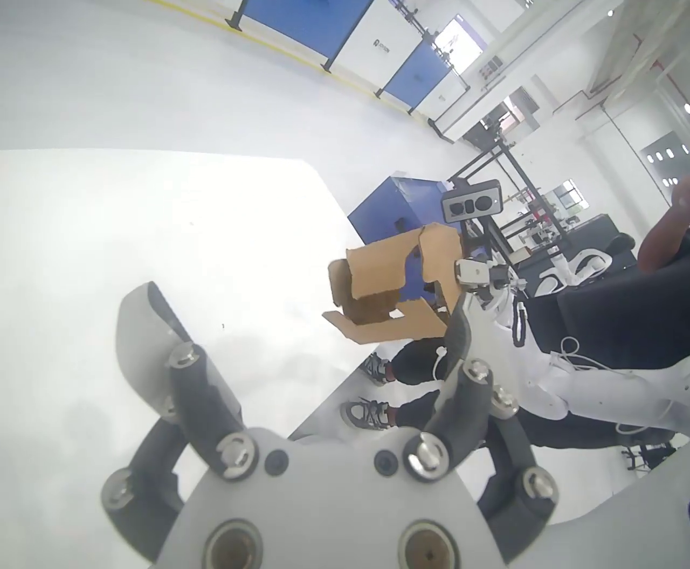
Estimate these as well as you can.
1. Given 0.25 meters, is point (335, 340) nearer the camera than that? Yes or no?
no
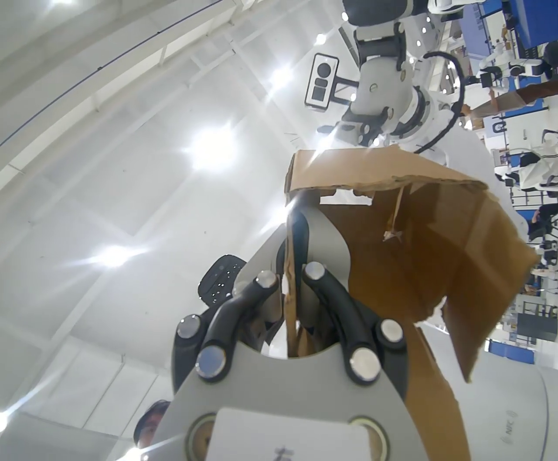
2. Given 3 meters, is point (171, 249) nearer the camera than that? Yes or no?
no
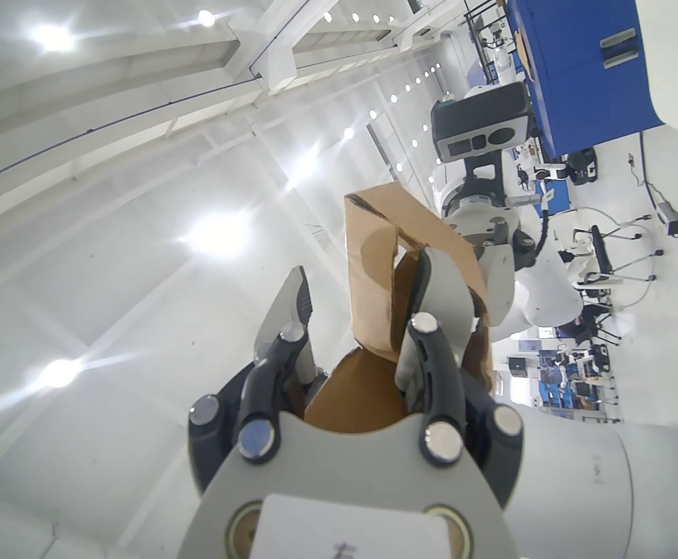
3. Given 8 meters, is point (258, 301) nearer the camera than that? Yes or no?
yes
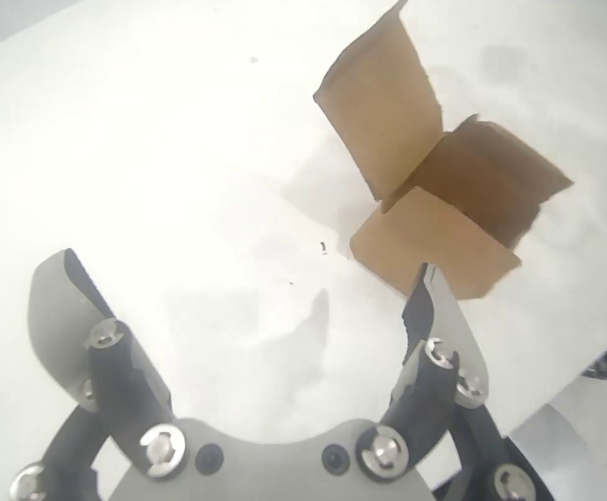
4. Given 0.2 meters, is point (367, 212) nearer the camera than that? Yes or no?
no
